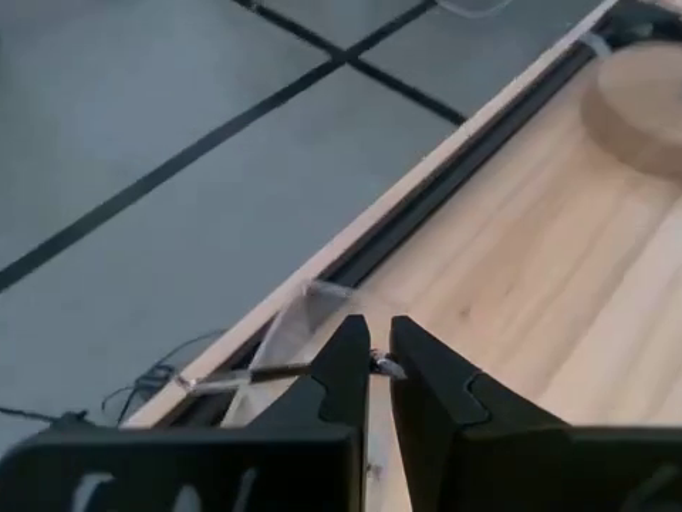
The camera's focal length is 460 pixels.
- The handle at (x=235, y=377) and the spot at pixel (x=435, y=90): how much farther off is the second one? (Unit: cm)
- 150 cm
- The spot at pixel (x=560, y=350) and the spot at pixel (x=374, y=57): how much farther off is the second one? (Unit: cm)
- 158 cm
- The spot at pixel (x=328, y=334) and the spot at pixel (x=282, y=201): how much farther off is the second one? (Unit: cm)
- 117 cm
